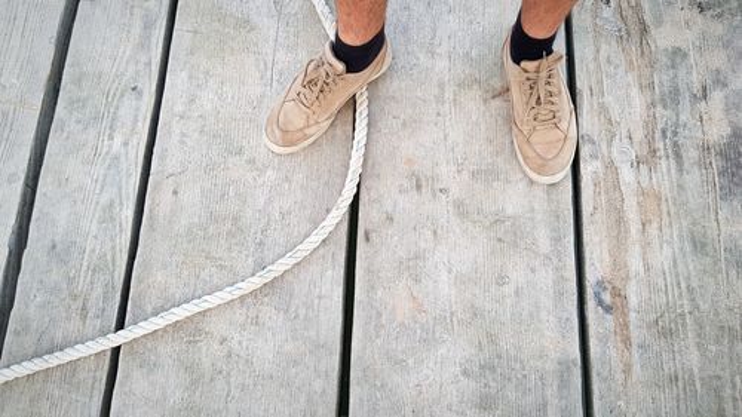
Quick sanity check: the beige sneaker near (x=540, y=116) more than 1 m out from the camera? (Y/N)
Y.
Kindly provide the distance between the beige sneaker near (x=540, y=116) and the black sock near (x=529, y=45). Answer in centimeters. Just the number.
12.1
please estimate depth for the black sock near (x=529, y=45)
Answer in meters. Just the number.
1.724
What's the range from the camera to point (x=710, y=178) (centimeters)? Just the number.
175.5
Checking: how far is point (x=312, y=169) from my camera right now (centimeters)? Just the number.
176.5
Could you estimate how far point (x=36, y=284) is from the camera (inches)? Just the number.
65.9
